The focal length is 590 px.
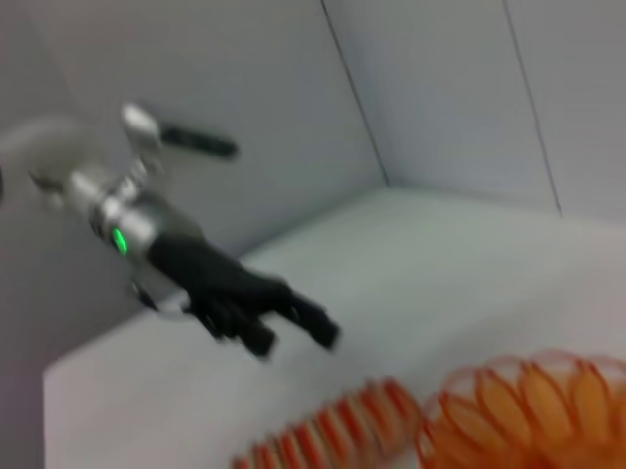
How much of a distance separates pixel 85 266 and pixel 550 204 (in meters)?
0.67

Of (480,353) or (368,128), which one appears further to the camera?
(368,128)

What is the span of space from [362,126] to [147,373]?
1.714ft

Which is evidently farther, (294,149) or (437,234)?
(294,149)

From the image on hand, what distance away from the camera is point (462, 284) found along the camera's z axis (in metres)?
0.59

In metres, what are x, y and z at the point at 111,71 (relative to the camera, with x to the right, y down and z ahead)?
(-0.291, -0.230, 0.836)

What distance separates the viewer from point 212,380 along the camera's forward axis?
62.4 cm

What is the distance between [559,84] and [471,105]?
13.8cm

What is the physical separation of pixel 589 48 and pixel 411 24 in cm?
25.7

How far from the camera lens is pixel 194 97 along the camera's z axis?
878 millimetres

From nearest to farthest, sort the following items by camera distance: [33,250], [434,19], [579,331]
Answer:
[579,331]
[434,19]
[33,250]

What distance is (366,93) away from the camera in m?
0.89

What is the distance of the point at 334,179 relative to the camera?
98.7cm

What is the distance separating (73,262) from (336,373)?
54.7 centimetres

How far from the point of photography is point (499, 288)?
1.820 feet

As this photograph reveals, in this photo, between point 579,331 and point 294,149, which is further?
point 294,149

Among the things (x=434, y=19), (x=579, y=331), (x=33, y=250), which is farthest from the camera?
(x=33, y=250)

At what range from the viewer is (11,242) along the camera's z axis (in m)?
0.87

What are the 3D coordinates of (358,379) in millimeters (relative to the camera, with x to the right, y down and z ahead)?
(34, 126, 518)

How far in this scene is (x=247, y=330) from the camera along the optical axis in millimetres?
435

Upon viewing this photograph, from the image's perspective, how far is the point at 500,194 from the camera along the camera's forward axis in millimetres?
718

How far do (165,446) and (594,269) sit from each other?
1.367ft

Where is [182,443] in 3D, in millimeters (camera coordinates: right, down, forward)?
(-125, 189, 544)
